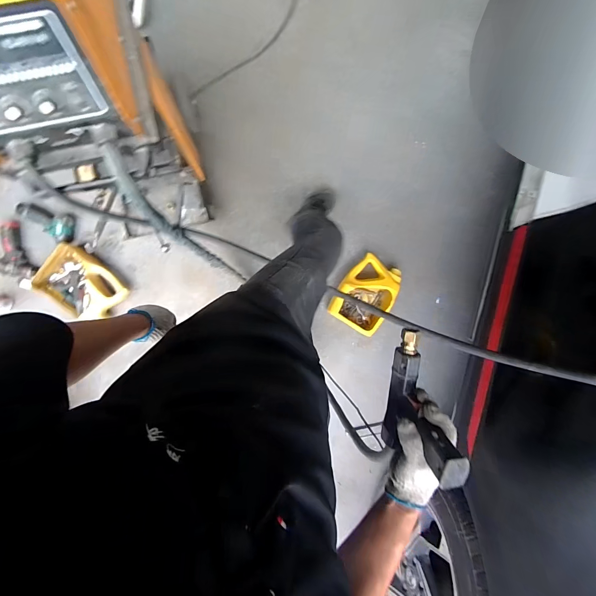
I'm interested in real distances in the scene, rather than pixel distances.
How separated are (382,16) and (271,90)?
1.830ft

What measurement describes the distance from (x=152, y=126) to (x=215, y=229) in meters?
0.641

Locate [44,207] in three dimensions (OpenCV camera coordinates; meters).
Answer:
(-0.953, -0.339, 1.200)

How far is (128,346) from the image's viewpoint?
1.638 ft

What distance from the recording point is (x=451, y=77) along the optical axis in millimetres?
1259

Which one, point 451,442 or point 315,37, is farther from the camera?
point 315,37

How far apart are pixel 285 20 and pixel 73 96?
3.650 feet

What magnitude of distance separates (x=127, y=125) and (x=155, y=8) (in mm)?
807

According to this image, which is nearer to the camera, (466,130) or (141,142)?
(141,142)

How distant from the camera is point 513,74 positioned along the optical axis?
1.065 meters

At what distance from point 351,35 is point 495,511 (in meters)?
1.744

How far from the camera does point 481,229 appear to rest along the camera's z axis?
1.223 meters

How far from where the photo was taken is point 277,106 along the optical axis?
1.393m

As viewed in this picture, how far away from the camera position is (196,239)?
38.98 inches

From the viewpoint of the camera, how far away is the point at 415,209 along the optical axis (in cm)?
142.4

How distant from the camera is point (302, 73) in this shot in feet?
4.608

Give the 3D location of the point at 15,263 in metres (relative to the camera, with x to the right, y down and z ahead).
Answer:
(-1.069, -0.132, 1.210)

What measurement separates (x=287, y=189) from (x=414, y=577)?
1413mm

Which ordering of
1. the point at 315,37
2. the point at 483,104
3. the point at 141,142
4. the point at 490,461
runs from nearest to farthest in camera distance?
the point at 141,142
the point at 490,461
the point at 483,104
the point at 315,37

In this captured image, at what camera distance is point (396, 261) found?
1495 millimetres

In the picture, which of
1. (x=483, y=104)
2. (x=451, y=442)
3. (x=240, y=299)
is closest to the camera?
(x=451, y=442)

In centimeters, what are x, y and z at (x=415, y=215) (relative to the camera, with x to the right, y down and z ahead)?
(52.6, -36.7, 142.8)

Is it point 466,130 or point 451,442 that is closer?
point 451,442
